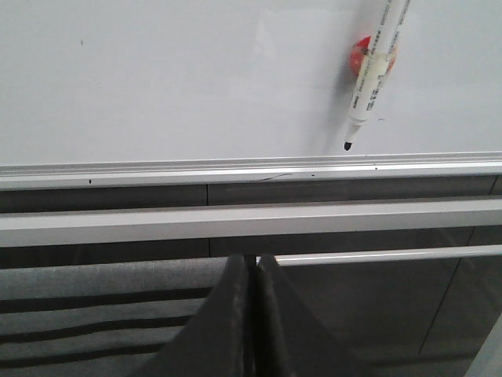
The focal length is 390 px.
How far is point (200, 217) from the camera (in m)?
0.314
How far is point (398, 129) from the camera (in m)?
0.286
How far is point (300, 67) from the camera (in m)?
0.252
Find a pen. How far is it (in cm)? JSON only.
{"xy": [372, 74], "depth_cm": 23.4}
